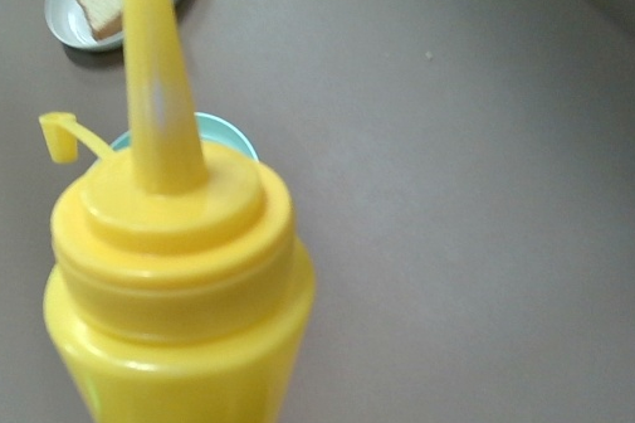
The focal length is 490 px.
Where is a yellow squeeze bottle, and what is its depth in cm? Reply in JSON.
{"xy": [179, 297], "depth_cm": 6.3}
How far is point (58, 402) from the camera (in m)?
0.432
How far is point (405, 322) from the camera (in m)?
0.345
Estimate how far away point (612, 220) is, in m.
0.317
